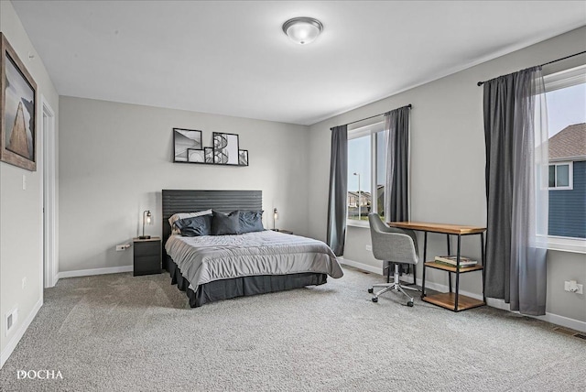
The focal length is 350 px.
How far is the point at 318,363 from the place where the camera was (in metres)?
2.47

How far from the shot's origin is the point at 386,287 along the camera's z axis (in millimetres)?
4152

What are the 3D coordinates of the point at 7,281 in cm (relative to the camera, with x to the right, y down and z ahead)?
(-211, 63, 259)

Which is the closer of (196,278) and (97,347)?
(97,347)

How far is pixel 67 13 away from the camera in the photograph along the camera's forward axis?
285 cm

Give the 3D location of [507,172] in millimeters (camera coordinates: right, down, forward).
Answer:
(2120, -231, 3453)

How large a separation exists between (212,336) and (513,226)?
2.94 meters

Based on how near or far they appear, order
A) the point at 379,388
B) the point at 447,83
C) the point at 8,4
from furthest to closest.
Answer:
the point at 447,83 → the point at 8,4 → the point at 379,388

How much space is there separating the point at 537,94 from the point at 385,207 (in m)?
2.25

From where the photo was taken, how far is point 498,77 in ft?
11.8

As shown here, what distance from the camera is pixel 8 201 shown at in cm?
261

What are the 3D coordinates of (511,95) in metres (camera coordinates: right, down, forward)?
(2.15, -0.99, 3.45)

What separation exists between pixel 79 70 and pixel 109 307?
2757mm

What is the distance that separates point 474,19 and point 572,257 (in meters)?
2.25

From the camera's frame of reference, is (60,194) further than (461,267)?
Yes

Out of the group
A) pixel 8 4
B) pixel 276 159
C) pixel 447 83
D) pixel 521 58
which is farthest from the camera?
pixel 276 159

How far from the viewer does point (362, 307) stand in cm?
371

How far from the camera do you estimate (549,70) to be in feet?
10.6

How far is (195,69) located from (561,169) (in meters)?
3.94

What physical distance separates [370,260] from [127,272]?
377 centimetres

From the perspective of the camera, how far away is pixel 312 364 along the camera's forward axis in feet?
8.05

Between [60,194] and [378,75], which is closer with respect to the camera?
[378,75]

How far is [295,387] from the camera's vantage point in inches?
84.4
